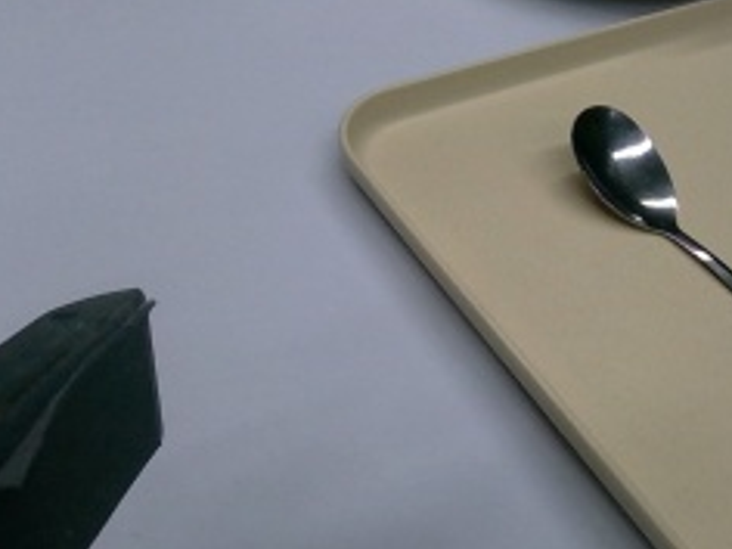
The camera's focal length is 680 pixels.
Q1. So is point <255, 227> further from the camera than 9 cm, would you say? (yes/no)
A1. yes

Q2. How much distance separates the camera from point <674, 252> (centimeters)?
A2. 21.7 cm

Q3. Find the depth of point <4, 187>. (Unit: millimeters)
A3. 240 mm

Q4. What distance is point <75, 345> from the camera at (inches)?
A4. 3.0 in

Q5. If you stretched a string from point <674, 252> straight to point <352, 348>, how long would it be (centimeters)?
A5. 11.3 cm

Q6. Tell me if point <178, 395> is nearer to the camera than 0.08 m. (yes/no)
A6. no

